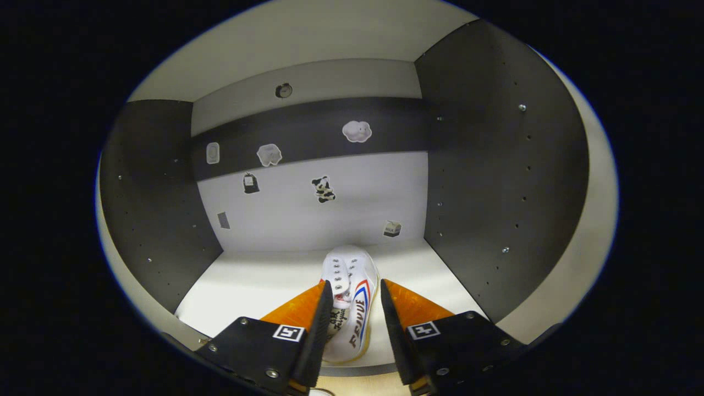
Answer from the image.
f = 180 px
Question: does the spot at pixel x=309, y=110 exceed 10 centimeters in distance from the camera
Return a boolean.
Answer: True

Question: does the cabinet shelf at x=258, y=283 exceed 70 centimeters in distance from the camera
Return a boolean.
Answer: False

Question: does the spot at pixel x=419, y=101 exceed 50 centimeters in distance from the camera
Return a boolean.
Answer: False

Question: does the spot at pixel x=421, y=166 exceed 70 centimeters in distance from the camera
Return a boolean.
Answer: False

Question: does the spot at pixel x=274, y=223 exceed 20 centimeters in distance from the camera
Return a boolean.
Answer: True

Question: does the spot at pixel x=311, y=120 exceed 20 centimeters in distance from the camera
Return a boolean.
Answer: True

